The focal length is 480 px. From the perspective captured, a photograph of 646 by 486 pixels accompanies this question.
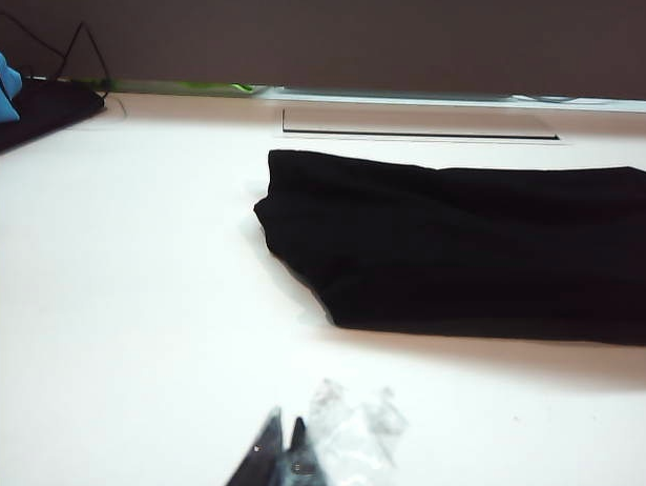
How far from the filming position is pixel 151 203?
17.45 inches

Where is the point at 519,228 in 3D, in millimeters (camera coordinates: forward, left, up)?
(401, -166, 12)

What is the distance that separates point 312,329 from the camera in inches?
12.34

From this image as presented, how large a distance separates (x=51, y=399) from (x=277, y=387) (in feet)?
0.396

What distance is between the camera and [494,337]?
31.5 centimetres

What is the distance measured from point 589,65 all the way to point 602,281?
20.71 inches

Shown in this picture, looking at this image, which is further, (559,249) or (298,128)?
(298,128)

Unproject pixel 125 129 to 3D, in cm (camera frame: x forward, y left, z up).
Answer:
(58.8, 24.0, 13.7)

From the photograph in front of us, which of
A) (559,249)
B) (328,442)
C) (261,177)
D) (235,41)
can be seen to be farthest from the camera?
(235,41)

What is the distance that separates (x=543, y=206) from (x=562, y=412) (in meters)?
0.207

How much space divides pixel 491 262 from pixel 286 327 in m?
0.149

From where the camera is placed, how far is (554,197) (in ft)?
1.388

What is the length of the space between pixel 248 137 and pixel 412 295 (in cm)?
35.6

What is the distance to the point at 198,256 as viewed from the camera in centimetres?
37.7

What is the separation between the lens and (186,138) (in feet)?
1.897

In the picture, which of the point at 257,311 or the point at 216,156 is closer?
the point at 257,311

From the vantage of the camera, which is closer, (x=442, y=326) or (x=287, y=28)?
(x=442, y=326)

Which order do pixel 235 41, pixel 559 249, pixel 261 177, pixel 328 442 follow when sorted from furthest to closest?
pixel 235 41 > pixel 261 177 > pixel 559 249 > pixel 328 442

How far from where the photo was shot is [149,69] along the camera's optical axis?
68.8cm

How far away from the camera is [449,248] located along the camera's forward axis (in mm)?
344

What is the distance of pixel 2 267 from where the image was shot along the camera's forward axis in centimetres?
35.5

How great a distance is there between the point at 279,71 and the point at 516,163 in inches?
14.06

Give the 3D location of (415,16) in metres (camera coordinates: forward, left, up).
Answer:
(0.651, -0.126, 0.309)
